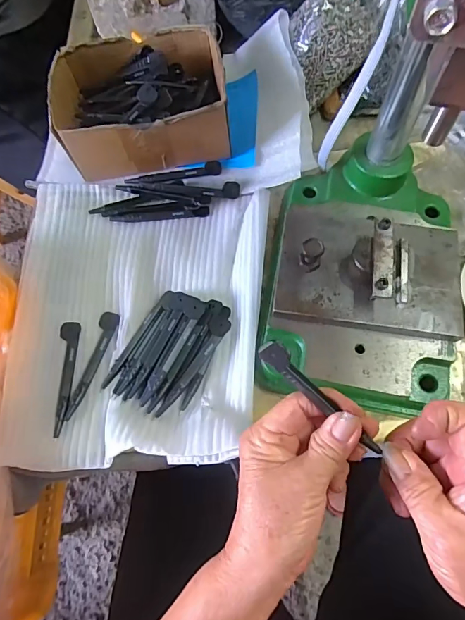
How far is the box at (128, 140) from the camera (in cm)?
42.5
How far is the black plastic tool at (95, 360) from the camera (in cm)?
35.5
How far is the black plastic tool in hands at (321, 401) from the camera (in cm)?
24.4
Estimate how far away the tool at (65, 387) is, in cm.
34.8
